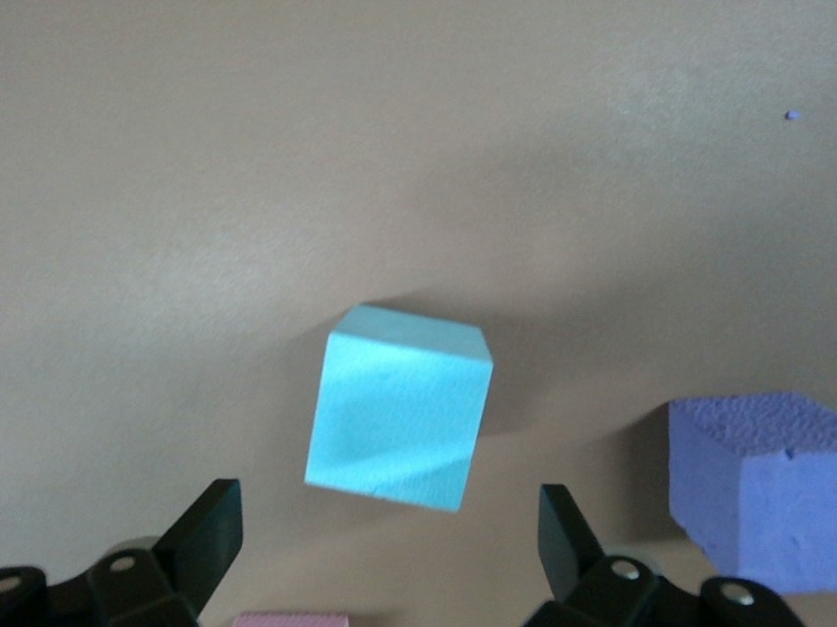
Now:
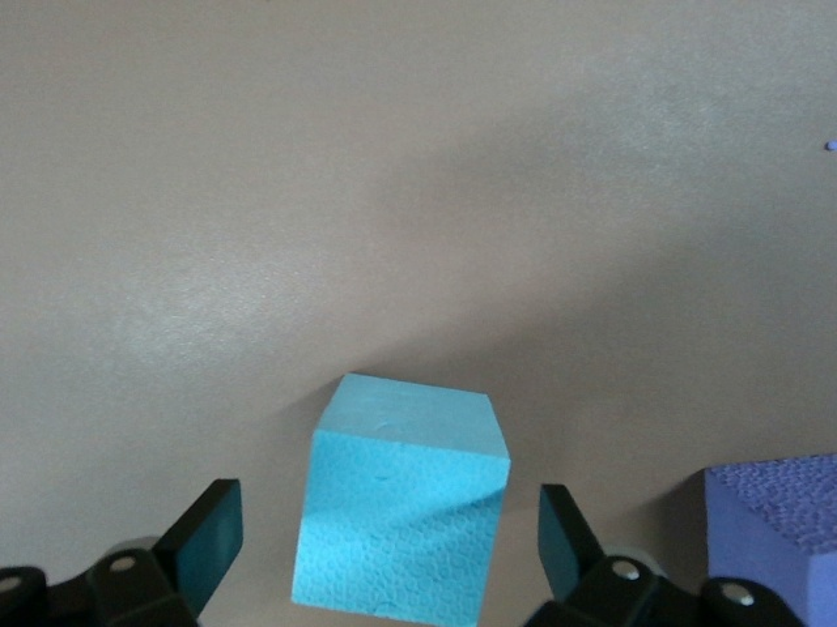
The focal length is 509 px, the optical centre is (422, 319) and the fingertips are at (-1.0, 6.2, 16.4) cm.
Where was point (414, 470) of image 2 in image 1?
[411, 370]
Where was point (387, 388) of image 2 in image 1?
[393, 316]
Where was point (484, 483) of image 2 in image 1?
[470, 383]
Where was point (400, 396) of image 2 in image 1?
[404, 321]
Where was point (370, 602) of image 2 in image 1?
[371, 485]
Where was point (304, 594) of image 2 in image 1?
[316, 475]
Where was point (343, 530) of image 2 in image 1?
[351, 421]
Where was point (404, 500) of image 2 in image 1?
[403, 395]
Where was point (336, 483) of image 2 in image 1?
[346, 380]
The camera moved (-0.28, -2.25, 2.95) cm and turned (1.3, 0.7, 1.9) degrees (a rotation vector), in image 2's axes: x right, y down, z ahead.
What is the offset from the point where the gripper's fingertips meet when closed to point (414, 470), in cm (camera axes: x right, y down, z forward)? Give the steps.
Match in image 1: (411, 370)
Lens distortion: small
Corrected for the turn = (411, 370) rotated by (-1.3, -0.7, -1.9) degrees = (407, 382)
Parallax in y = 382 - 470 = -88 px
Pixels from centre = 382 - 319 = 63 px
Depth = (focal length * move down - pixels from centre * move ahead) / parallax = (509 * (-2.25) - 63 * 2.95) / (-88) = (-1145.25 - 185.85) / (-88) = -1331.1 / (-88) = 15.1 cm
Right of the camera = (x - centre x) * depth / focal length = (414 - 422) * 15.1 / 509 = -0.2 cm
Down from the camera = (y - centre y) * depth / focal length = (470 - 319) * 15.1 / 509 = 4.5 cm
Offset = (right, down, depth) - fingertips = (-0.2, 4.5, 15.1) - (-1.0, 6.2, 16.4) = (0.8, -1.7, -1.3) cm
Between the fingers? maybe
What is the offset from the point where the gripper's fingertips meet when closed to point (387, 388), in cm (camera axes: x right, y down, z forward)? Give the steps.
Match in image 1: (393, 316)
Lens distortion: small
Corrected for the turn = (393, 316) rotated by (-1.3, -0.7, -1.9) degrees = (387, 329)
Parallax in y = 329 - 388 = -59 px
Pixels from centre = 329 - 319 = 10 px
Depth = (focal length * move down - pixels from centre * move ahead) / parallax = (509 * (-2.25) - 10 * 2.95) / (-59) = (-1145.25 - 29.5) / (-59) = -1174.75 / (-59) = 19.9 cm
Right of the camera = (x - centre x) * depth / focal length = (387 - 422) * 19.9 / 509 = -1.4 cm
Down from the camera = (y - centre y) * depth / focal length = (388 - 319) * 19.9 / 509 = 2.7 cm
Offset = (right, down, depth) - fingertips = (-1.4, 2.7, 19.9) - (-1.0, 6.2, 16.4) = (-0.4, -3.5, 3.5) cm
Between the fingers? no
